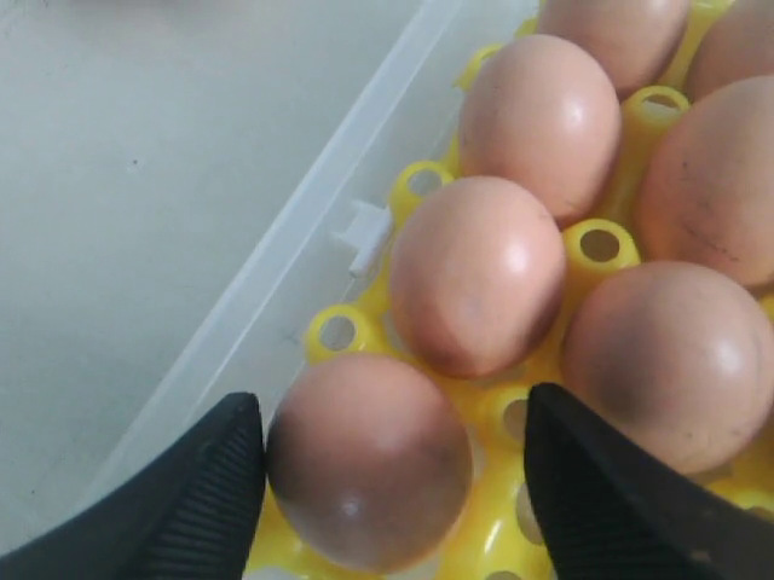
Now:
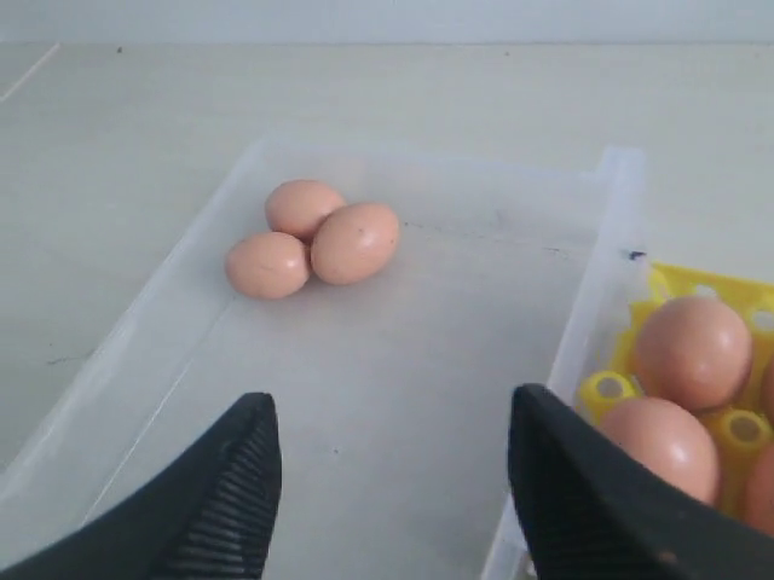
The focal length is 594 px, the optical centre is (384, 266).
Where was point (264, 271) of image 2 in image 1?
out of view
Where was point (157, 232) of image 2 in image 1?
out of view
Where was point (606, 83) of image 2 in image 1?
out of view
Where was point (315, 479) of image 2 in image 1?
[105, 194]
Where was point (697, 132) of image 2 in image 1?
out of view
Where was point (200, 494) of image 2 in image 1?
on the gripper
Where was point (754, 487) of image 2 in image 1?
[665, 156]
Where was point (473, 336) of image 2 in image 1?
[342, 49]
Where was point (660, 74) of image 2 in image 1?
out of view
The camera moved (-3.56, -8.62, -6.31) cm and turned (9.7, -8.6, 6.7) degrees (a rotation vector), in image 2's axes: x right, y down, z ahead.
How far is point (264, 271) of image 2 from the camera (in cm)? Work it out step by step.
In image 1: out of view, so can't triangulate
Depth ≈ 35.1 cm
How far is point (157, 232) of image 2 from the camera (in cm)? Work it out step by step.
In image 1: out of view, so can't triangulate
Depth ≈ 46.9 cm
